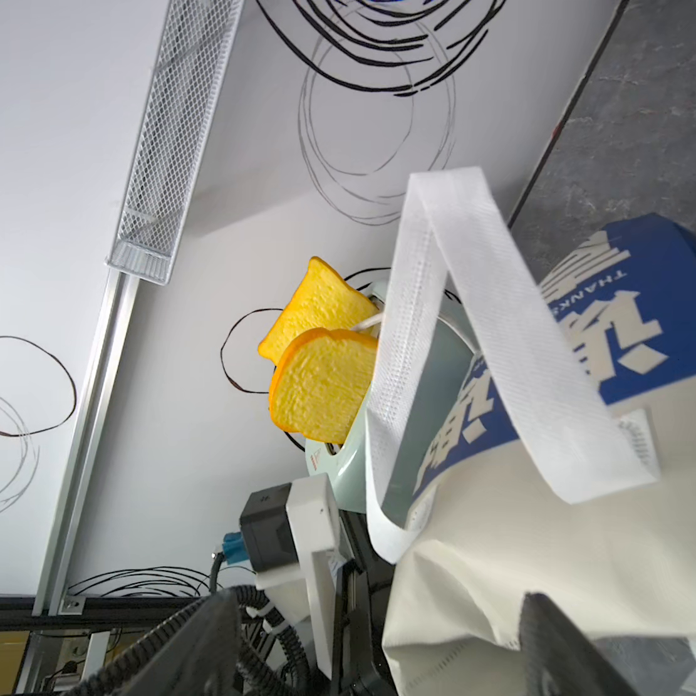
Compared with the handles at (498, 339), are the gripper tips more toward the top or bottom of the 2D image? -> Bottom
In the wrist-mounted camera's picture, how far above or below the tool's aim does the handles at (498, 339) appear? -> Up: 3.6 cm
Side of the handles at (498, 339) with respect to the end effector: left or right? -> Right
